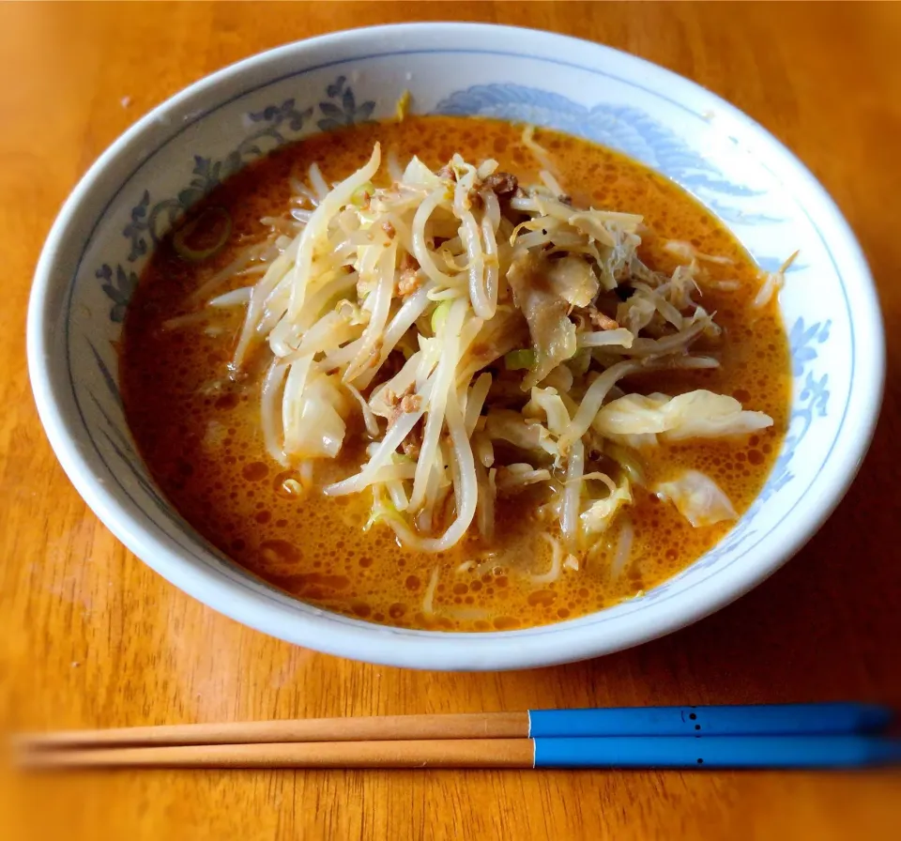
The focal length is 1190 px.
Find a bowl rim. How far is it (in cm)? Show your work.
Position in the image: (402, 639)
Opposite edges: (34, 383), (862, 455)
Size in the image = sqrt((862 - 34)**2 + (455 - 383)**2) = 831 px
Real size ~ 19.7 cm
Distance from the camera = focal length * real size / size in the image = 1190 * 19.7 / 831 = 28.2 cm
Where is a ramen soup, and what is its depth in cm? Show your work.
Position in the image: (453, 374)
Opposite edges: (125, 356), (786, 393)
Size in the image = sqrt((786 - 125)**2 + (393 - 356)**2) = 662 px
Real size ~ 18.7 cm
Distance from the camera = focal length * real size / size in the image = 1190 * 18.7 / 662 = 33.6 cm
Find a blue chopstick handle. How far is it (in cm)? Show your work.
Position in the image: (711, 720)
Opposite edges: (531, 723), (889, 717)
Size in the image = sqrt((889 - 531)**2 + (723 - 717)**2) = 358 px
Real size ~ 9.0 cm
Distance from the camera = focal length * real size / size in the image = 1190 * 9.0 / 358 = 29.9 cm
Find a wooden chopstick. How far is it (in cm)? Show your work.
Position in the image: (496, 728)
Opposite edges: (22, 741), (890, 715)
Size in the image = sqrt((890 - 22)**2 + (741 - 715)**2) = 868 px
Real size ~ 21.7 cm
Distance from the camera = focal length * real size / size in the image = 1190 * 21.7 / 868 = 29.8 cm
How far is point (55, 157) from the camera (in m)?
0.426
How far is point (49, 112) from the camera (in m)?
0.444
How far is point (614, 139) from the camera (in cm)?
40.6
